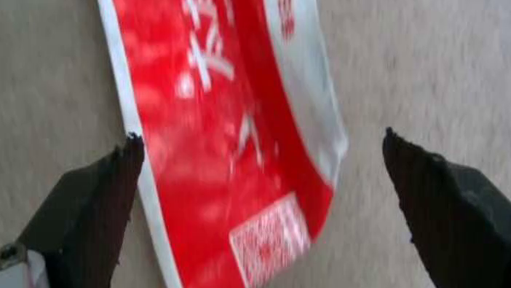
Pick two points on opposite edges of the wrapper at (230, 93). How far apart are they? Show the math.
Actual size ≈ 9.6 cm
Edges: (122, 117), (329, 72)
Apparent size = √((329 − 122)² + (117 − 72)²) = 212 px
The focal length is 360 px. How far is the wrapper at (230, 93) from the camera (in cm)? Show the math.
Distance from the camera = focal length × actual size ÷ apparent size = 360 × 9.6 ÷ 212 = 16.3 cm
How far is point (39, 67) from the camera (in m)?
0.17
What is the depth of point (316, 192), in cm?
16.7
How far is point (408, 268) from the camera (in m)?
0.27
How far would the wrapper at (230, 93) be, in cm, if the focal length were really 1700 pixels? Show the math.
Distance from the camera = focal length × actual size ÷ apparent size = 1700 × 9.6 ÷ 212 = 77.0 cm
